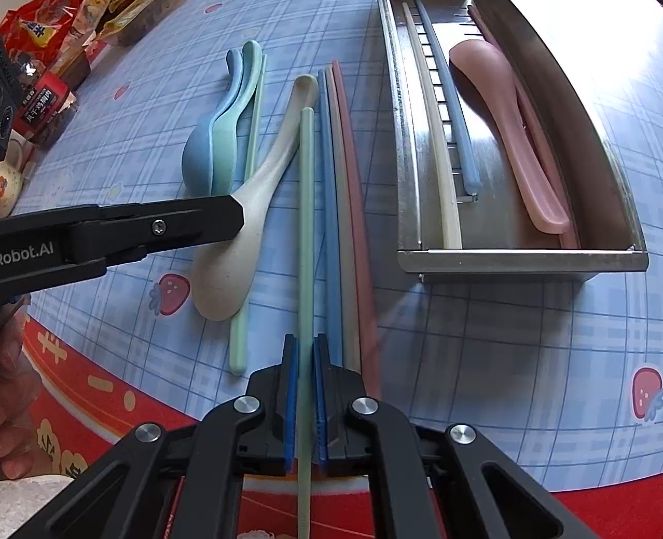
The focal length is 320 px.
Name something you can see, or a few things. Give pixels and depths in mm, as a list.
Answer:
- green chopstick (306, 228): 147 mm

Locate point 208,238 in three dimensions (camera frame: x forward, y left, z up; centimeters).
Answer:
(11.9, 4.8, 1.2)

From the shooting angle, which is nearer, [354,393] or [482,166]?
[354,393]

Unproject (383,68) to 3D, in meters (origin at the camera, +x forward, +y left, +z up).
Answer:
(0.175, -0.036, 0.129)

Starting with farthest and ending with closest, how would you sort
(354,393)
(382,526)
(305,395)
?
(305,395) → (354,393) → (382,526)

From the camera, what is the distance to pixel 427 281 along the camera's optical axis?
0.13 metres

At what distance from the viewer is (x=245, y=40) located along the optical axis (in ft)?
0.75

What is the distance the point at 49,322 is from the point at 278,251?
21.5 cm

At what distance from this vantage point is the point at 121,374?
0.15 m

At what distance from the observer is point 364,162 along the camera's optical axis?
0.15 m

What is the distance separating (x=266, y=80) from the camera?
0.647ft

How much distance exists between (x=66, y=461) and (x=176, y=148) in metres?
0.25

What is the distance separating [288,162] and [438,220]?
0.08 meters

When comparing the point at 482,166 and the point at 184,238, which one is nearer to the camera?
the point at 184,238

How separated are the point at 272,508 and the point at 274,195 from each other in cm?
15.5

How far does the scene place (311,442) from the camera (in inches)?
4.61

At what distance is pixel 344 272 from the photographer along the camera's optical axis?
5.32 inches

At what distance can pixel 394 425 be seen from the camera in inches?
2.89
